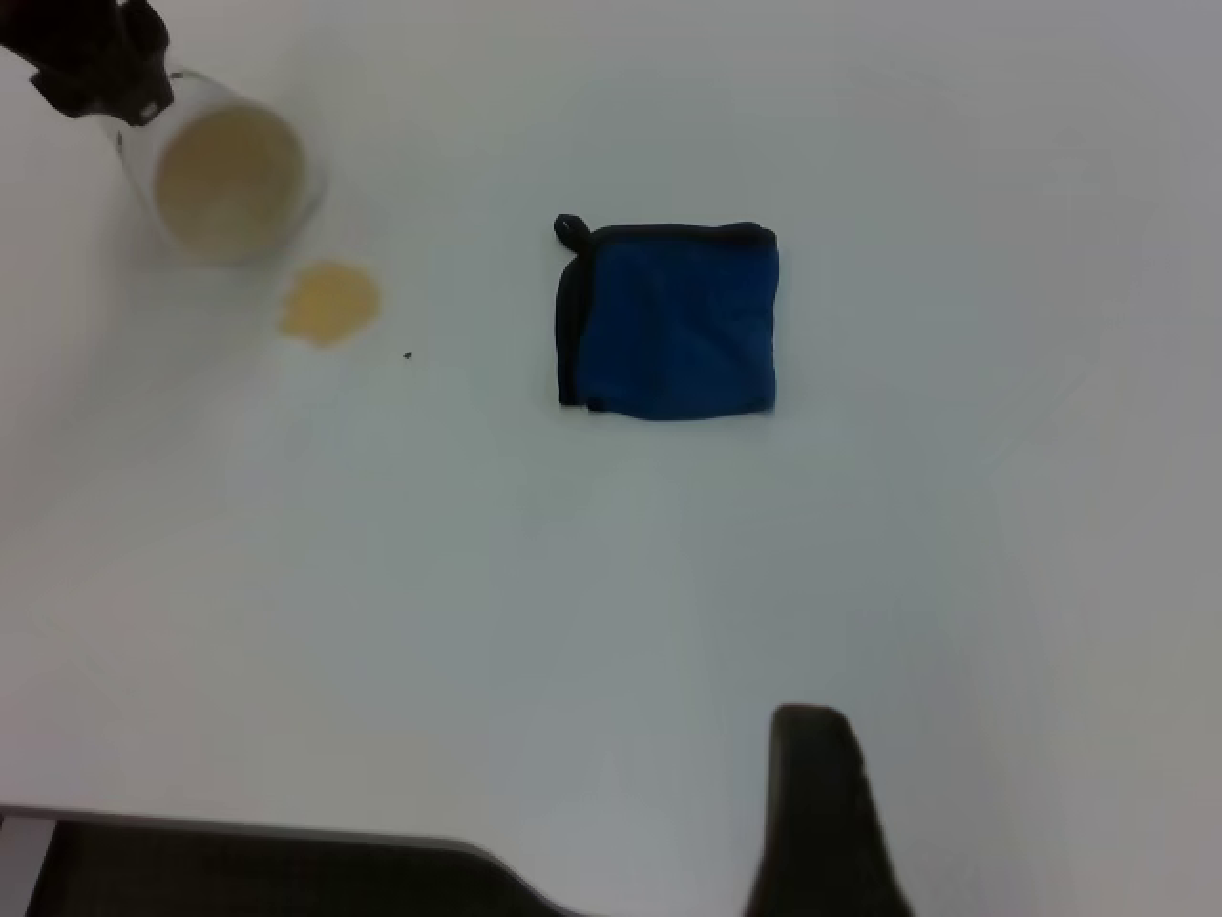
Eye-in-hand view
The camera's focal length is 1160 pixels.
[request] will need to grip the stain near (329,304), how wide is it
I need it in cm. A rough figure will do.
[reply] That'd be about 5 centimeters.
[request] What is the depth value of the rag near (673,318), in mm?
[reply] Roughly 578 millimeters.
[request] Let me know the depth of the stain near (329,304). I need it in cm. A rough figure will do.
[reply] The depth is 61 centimeters.
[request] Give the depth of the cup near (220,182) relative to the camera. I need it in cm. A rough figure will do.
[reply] Somewhere near 62 centimeters.
